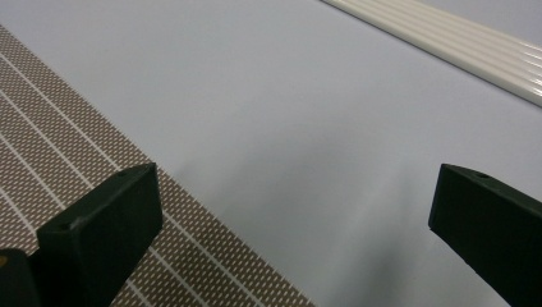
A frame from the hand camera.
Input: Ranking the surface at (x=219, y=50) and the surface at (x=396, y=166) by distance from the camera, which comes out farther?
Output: the surface at (x=219, y=50)
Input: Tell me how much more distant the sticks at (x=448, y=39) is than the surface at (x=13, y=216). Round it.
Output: approximately 6 centimetres
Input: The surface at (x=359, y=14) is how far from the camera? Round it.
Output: approximately 19 centimetres
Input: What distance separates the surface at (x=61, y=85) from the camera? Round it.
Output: approximately 15 centimetres
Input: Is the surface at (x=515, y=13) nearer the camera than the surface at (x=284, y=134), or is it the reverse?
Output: the surface at (x=284, y=134)
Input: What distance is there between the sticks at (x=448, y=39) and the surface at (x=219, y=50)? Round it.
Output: approximately 14 centimetres
